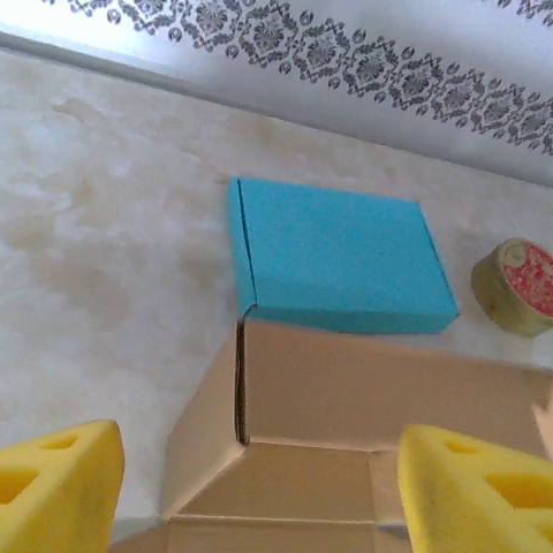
The brown cardboard box seen at column 313, row 460 and the teal box seen at column 331, row 259 differ in distance from the gripper's fingertips, and the farther object is the teal box.
In the image, the sideways direction toward the round tin seen at column 523, row 288 for the gripper is right.
Along the image's vertical axis, the round tin seen at column 523, row 288 is displaced from the brown cardboard box seen at column 313, row 460 in this direction: up.
